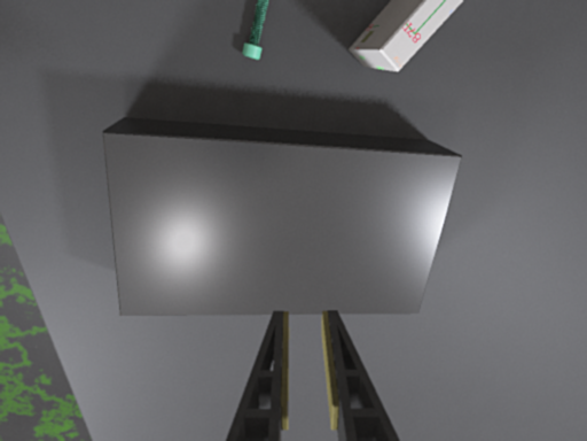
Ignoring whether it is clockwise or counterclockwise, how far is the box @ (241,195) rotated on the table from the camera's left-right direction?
approx. 6 deg
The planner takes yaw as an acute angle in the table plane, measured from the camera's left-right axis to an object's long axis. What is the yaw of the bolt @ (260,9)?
approx. 74 deg
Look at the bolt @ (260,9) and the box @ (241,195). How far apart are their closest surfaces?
approx. 0.037 metres
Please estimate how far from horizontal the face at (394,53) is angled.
approx. 1 deg
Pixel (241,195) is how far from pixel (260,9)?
approx. 0.095 metres
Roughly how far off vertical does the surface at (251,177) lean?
approx. 90 deg
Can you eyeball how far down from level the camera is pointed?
approx. 65 deg
